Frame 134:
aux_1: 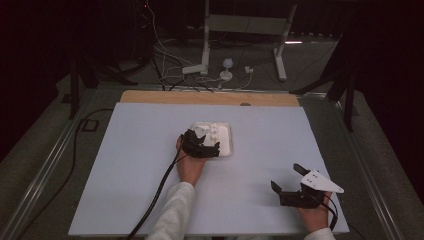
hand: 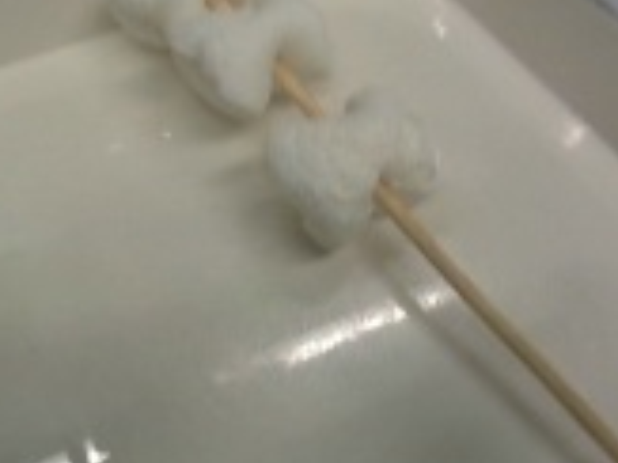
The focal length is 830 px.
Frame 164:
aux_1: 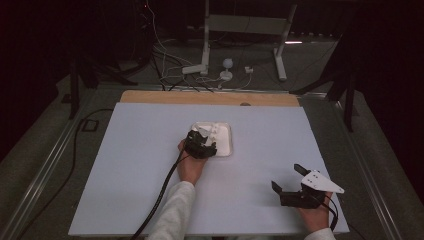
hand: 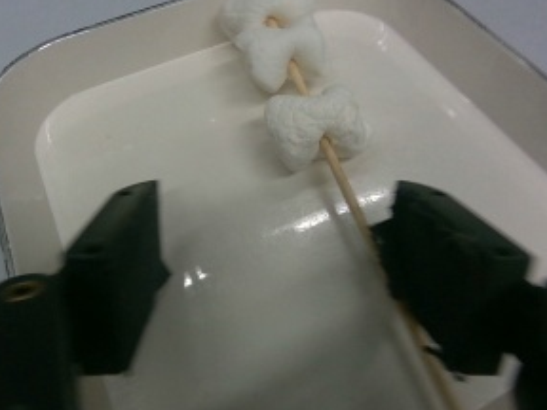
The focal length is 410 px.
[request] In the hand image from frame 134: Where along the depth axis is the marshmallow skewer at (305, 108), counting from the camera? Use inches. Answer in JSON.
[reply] {"answer_in": 5.8}
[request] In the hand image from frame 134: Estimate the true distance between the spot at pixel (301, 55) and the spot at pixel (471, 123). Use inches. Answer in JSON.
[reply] {"answer_in": 1.4}
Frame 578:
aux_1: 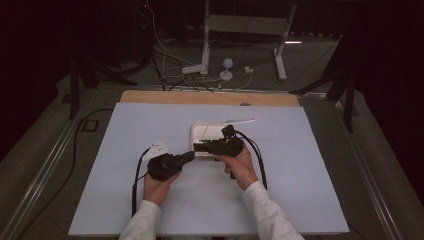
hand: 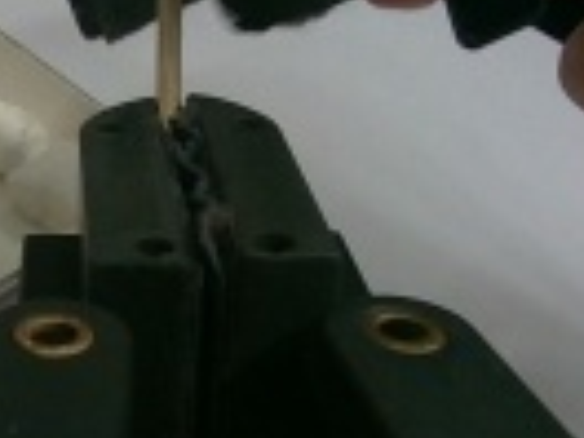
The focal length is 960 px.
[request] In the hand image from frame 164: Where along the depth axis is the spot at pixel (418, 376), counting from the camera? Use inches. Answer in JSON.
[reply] {"answer_in": 3.9}
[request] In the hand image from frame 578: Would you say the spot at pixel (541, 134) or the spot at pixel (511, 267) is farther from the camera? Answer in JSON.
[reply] {"answer": "spot at pixel (541, 134)"}
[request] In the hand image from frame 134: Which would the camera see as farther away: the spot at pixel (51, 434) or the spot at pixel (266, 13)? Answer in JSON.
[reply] {"answer": "spot at pixel (266, 13)"}
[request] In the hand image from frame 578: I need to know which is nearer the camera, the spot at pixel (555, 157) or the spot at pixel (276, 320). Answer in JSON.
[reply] {"answer": "spot at pixel (276, 320)"}
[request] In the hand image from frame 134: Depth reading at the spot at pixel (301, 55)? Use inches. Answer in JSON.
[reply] {"answer_in": 5.9}
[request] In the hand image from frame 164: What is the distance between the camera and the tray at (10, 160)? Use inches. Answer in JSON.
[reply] {"answer_in": 4.2}
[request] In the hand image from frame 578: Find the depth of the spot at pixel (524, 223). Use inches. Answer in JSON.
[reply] {"answer_in": 14.7}
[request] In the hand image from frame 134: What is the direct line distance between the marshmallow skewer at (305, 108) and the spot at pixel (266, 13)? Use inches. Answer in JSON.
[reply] {"answer_in": 0.7}
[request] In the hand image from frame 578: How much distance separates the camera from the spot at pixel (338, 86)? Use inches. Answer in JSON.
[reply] {"answer_in": 15.5}
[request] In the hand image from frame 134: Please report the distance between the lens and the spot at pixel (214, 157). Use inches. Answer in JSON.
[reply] {"answer_in": 5.9}
